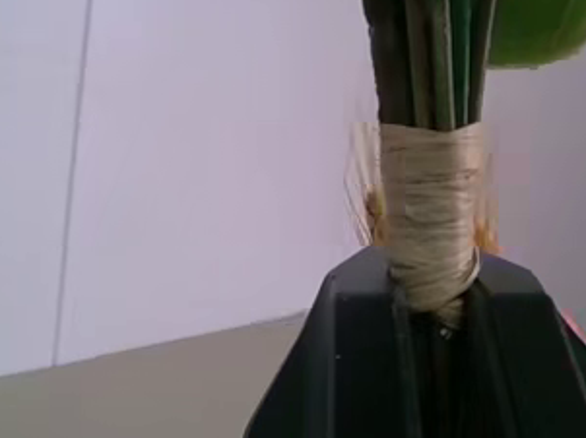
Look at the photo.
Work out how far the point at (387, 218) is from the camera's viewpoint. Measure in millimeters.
It's roughly 82 mm from the lens.

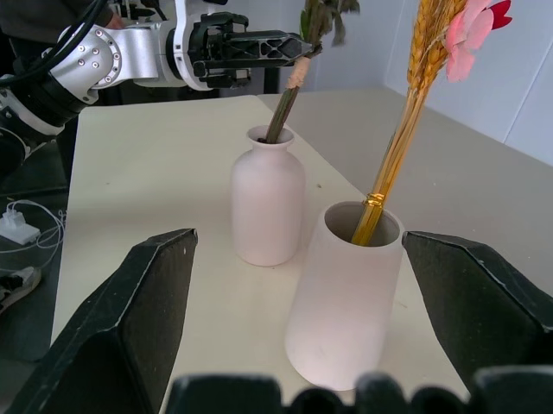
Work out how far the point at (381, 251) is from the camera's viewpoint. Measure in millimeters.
It's roughly 193 mm from the lens.

